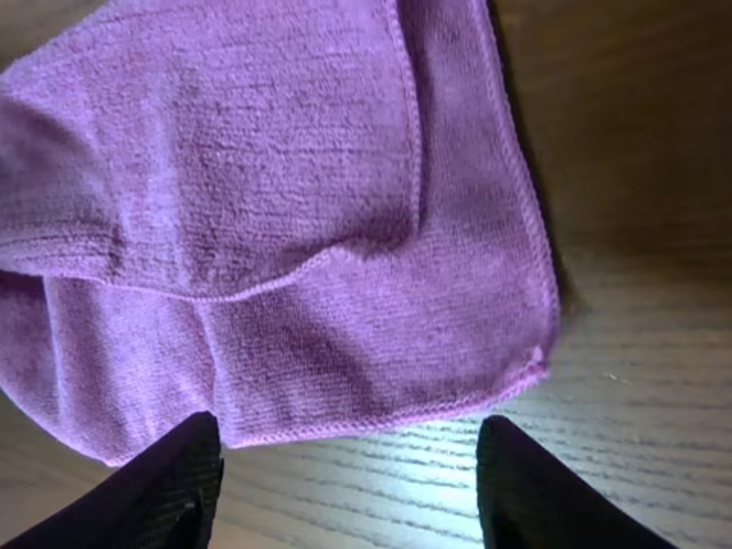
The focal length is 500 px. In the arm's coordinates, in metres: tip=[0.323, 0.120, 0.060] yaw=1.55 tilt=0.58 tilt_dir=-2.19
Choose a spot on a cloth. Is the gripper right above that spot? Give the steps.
Cloth: pixel (226, 189)
Going straight down, the gripper lands at: (450, 364)
Gap right in the image ≈ -0.083 m
Gap up in the image ≈ 0.054 m
Image right, in the arm's axes = (cos(yaw), sin(yaw)) = (cos(1.55), sin(1.55)) = (0.021, 1.000)
Image up, in the arm's axes = (-sin(yaw), cos(yaw)) = (-1.000, 0.021)
Move = gap right * image right + gap up * image up = -0.083 * (0.021, 1.000) + 0.054 * (-1.000, 0.021) = (-0.056, -0.082) m
New position = tip + move = (0.323, 0.120) + (-0.056, -0.082) = (0.267, 0.038) m
Length of the move = sqrt((-0.056)^2 + (-0.082)^2) = 0.099 m
Lined up (within 0.02 m)? 0.099 >= 0.02, so no
